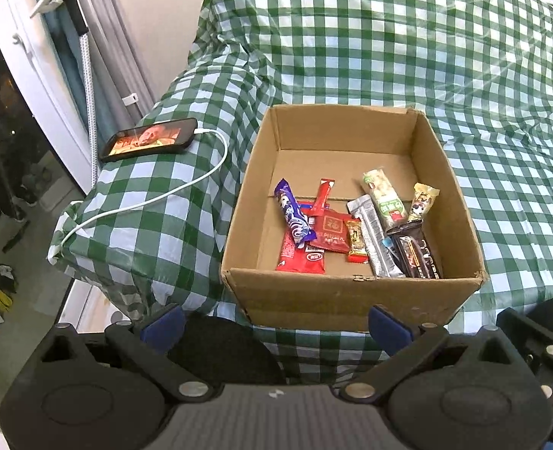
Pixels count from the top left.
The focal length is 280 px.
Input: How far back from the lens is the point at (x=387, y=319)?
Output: About 0.12 meters.
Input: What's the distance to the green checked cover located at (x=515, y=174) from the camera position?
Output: About 0.48 meters.
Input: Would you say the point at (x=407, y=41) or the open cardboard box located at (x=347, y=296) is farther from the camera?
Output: The point at (x=407, y=41).
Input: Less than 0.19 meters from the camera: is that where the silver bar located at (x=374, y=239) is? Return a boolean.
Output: False
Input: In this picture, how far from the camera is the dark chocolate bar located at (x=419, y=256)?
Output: About 0.33 meters.
